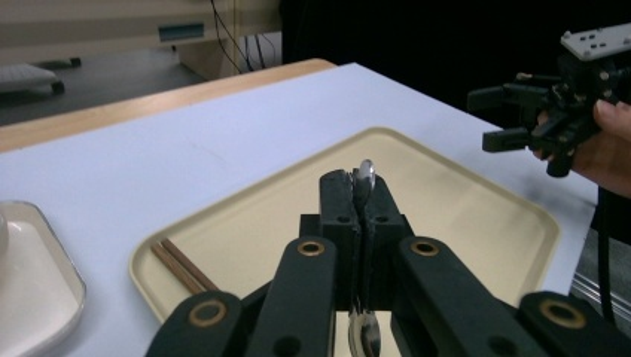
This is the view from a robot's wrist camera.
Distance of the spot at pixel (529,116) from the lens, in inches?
14.8
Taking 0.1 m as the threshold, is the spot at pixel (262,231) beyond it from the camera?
Yes
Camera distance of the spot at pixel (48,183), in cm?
31.7
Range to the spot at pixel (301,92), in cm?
56.5
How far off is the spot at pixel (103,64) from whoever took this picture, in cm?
190.5
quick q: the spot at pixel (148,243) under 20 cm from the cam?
No
